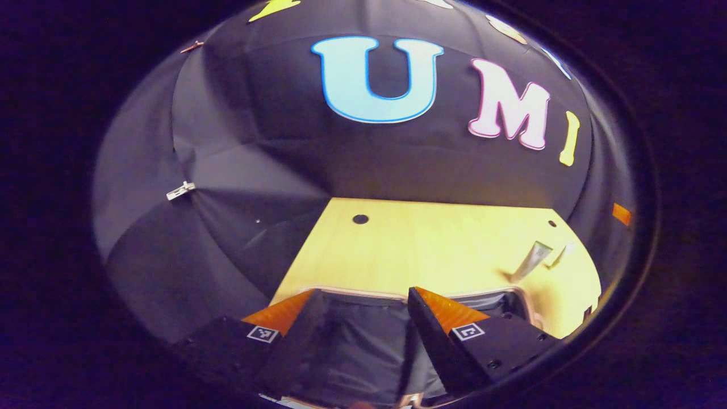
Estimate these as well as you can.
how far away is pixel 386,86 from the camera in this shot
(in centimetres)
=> 35.3
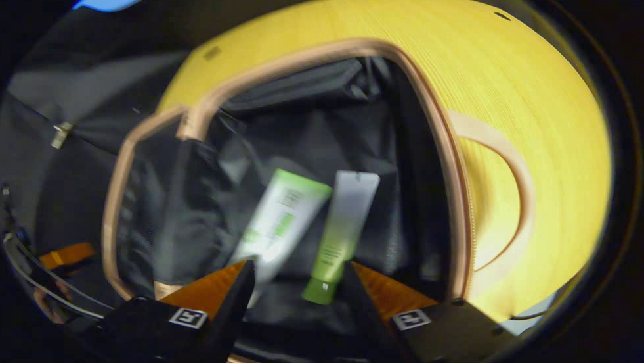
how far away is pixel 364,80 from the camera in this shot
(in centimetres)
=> 19.9
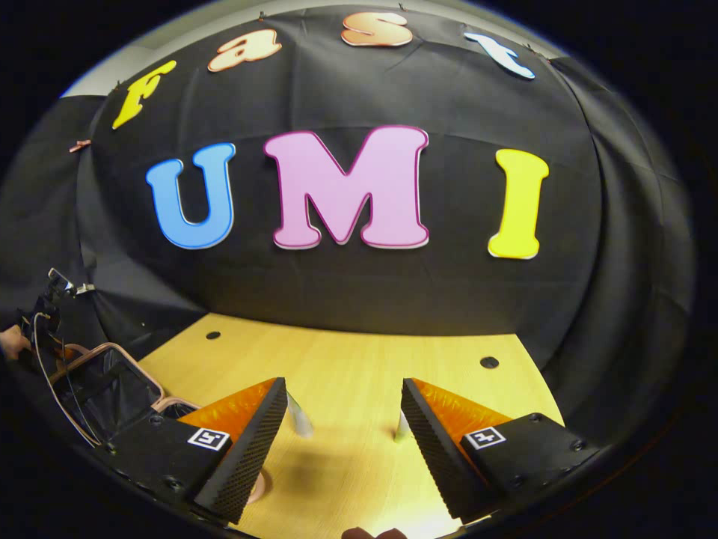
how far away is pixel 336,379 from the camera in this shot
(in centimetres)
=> 51.6
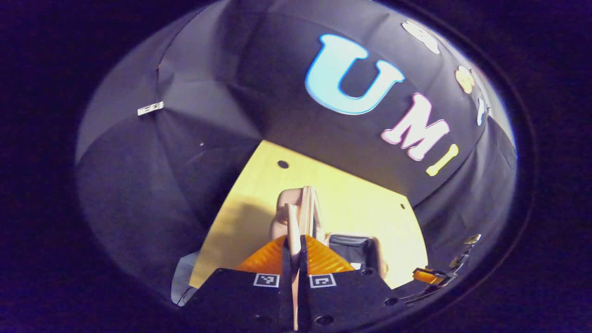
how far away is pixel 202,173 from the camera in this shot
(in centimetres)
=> 57.2
